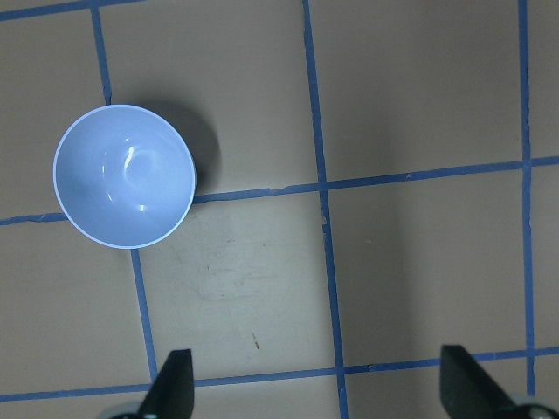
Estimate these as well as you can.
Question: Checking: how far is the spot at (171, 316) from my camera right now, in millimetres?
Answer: 514

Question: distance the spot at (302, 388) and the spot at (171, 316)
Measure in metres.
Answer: 0.192

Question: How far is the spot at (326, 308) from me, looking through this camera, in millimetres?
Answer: 508

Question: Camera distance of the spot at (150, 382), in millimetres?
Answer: 528

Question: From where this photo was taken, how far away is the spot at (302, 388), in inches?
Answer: 20.6

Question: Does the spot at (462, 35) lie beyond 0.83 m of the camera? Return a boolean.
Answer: False

